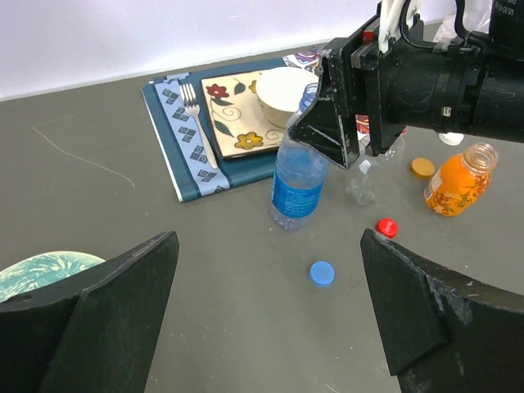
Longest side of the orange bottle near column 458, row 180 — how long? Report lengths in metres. 0.12 metres
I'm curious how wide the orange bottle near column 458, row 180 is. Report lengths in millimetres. 66 millimetres
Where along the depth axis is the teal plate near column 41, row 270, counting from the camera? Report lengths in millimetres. 392 millimetres
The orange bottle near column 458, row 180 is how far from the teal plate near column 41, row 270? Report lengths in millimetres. 555 millimetres
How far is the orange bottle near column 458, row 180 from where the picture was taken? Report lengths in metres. 0.43 metres
